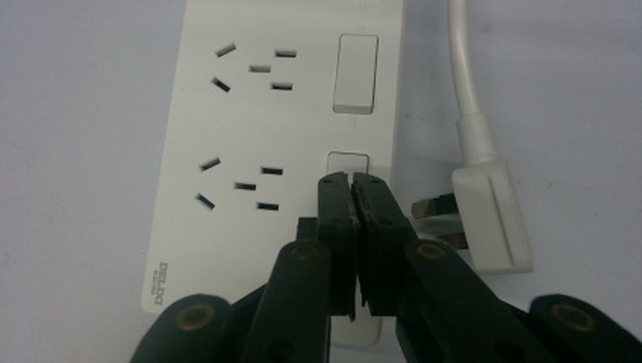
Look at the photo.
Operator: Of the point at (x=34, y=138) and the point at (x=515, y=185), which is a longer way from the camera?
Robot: point at (x=34, y=138)
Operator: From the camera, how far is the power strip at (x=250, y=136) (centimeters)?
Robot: 12.0
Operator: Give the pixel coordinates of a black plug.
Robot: no black plug visible
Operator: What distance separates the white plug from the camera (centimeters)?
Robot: 9.9
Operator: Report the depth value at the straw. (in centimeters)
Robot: not in frame
